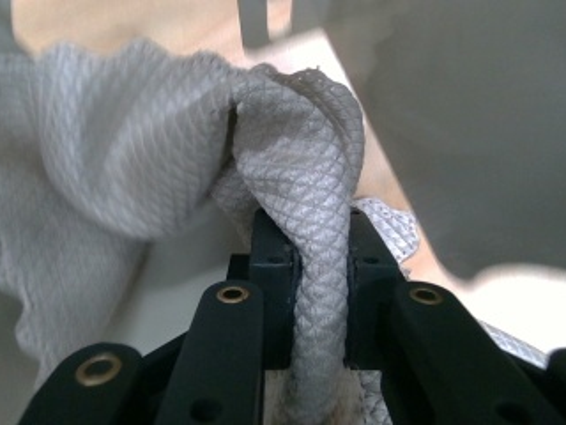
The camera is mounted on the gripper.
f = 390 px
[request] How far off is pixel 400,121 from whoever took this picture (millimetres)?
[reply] 127 millimetres
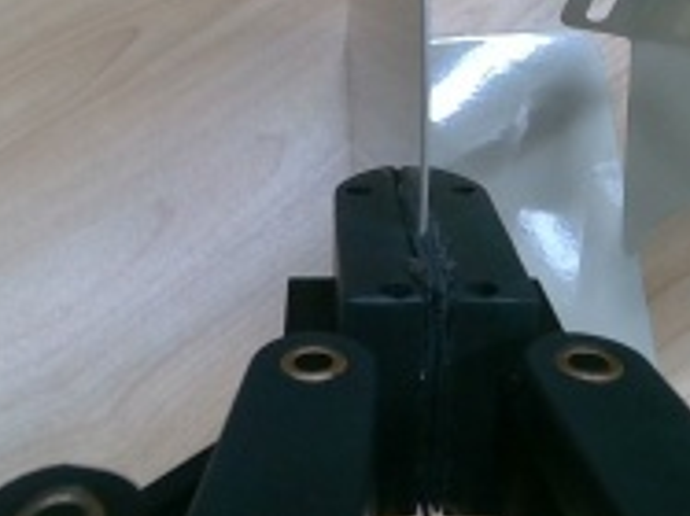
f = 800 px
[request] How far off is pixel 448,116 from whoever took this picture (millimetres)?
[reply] 263 millimetres
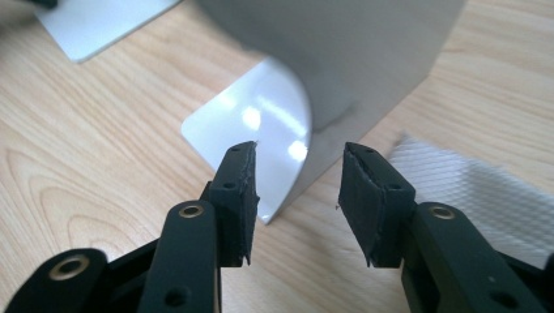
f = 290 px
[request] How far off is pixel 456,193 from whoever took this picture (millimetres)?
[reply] 141 millimetres
